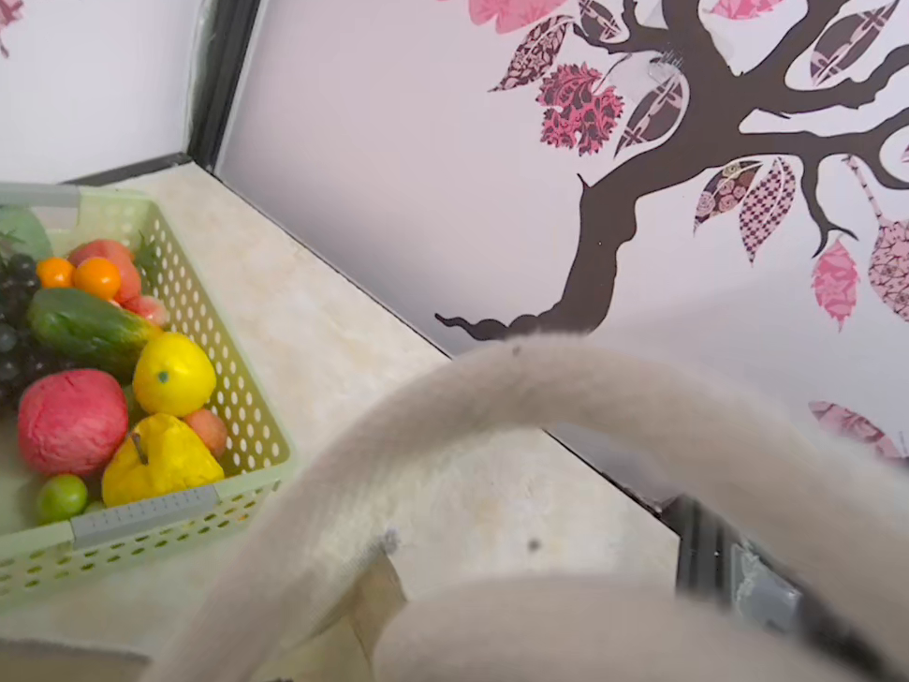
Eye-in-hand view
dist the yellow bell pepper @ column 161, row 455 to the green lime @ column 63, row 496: 6.6 cm
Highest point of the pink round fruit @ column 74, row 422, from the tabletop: 6.8 cm
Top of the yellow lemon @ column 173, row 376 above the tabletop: 10.2 cm
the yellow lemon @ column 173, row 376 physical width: 5.1 cm
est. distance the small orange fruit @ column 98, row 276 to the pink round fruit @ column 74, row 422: 13.7 cm
